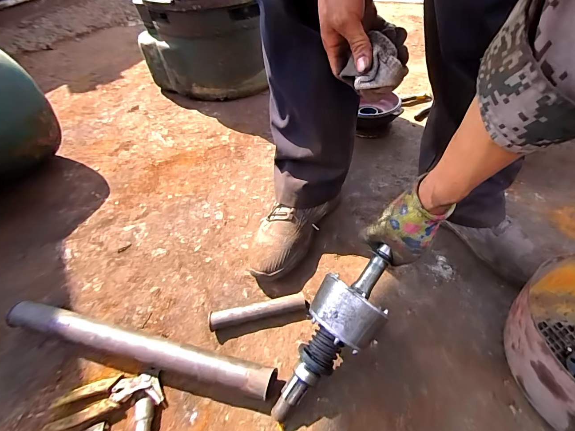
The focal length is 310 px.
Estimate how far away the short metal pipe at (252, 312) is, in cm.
48.8
